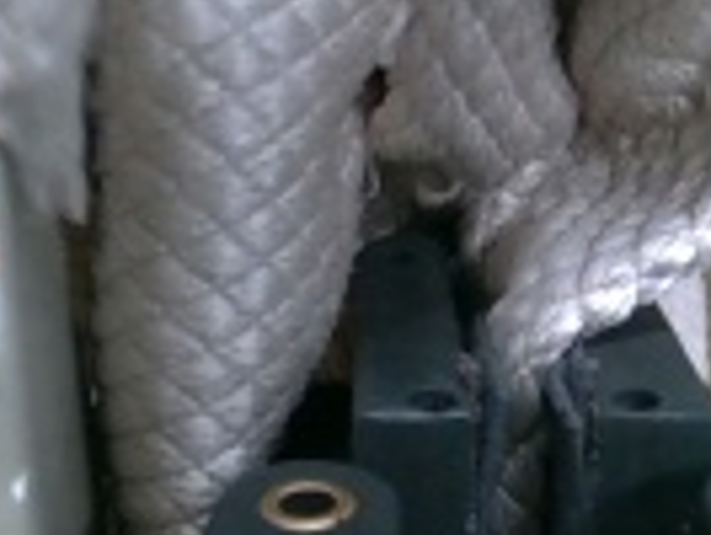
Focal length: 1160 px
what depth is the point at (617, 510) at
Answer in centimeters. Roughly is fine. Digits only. 8
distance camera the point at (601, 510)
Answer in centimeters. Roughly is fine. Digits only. 8
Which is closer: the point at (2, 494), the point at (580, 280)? point at (580, 280)
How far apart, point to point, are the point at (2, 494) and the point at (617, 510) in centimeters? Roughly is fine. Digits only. 14
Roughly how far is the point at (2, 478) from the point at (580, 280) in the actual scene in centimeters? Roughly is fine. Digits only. 14
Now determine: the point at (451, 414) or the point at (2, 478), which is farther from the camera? point at (2, 478)
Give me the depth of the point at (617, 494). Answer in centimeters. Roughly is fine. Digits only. 8
